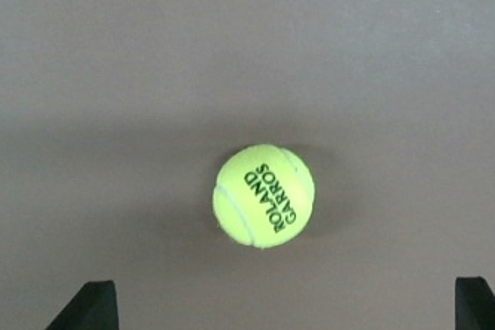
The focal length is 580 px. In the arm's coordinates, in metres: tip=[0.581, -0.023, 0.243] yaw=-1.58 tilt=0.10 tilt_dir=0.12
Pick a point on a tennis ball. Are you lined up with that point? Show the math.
Tennis ball: pixel (263, 196)
Going straight down, the gripper lands at: (311, 159)
Error right in the image ≈ -0.030 m
Error up in the image ≈ -0.015 m
Image right, in the arm's axes = (cos(yaw), sin(yaw)) = (cos(-1.58), sin(-1.58)) = (-0.009, -1.000)
Image up, in the arm's axes = (-sin(yaw), cos(yaw)) = (1.000, -0.009)
Move = error right × image right + error up × image up = -0.030 × (-0.009, -1.000) + (-0.015) × (1.000, -0.009) = (-0.015, 0.030) m
Goal = tip + move = (0.581, -0.023) + (-0.015, 0.030) = (0.566, 0.007) m
Distance to move = √((-0.015)² + 0.030²) = 0.034 m
Lined up (within 0.02 m)? 0.034 ≥ 0.02, so no
